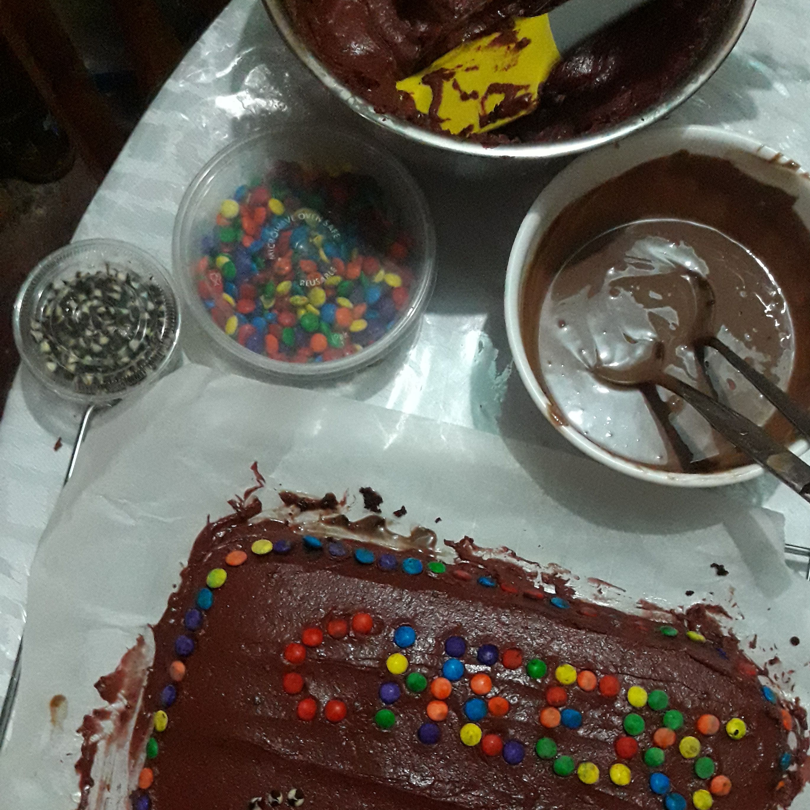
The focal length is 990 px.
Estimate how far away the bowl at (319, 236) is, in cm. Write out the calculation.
Opposite edges: (172, 251), (436, 251)
Real size ≈ 12.5 cm
Size in the image = 436 − 172 = 264 px
Distance = focal length × real size ÷ size in the image = 990 × 12.5 ÷ 264 = 46.9 cm
